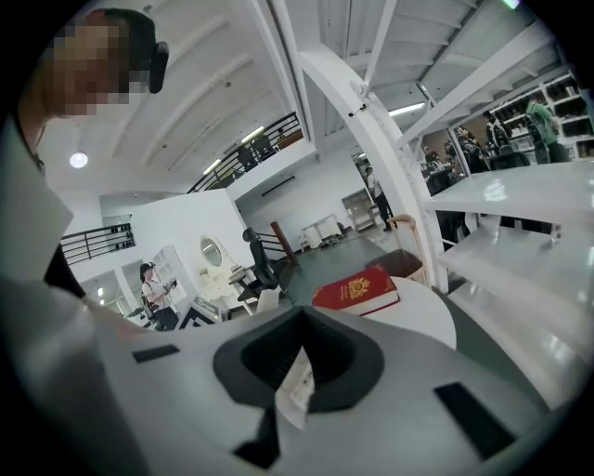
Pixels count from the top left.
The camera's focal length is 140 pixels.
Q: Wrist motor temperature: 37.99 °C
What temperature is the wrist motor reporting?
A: The wrist motor is reporting 37.99 °C.
Q: I want the one farther from the camera, point (346, 132) or point (197, 124).
A: point (197, 124)
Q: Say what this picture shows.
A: A fisheye view from a gripper shows a thick red book with gold markings on a round white table in a large white room with people in the background.
Q: How far into the scene is point (312, 215), counting from the camera? Measure in feet. No need to be exact. Don't use digits.
A: fifteen feet
Q: depth from camera for point (284, 165)
Measure in feet. No need to be exact. Don't use digits.
A: eleven feet
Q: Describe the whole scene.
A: The camera looks out over a grey gripper towards a round white table holding a red book, with white shelves on the right. Beyond it is a spacious white hall with a high ribbed ceiling, an upper level with dark railings, an oval mirror and several people. A person in a dark cap, with their face blurred out, is close by at the upper left.
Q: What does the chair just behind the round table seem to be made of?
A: Wood, by the look of it
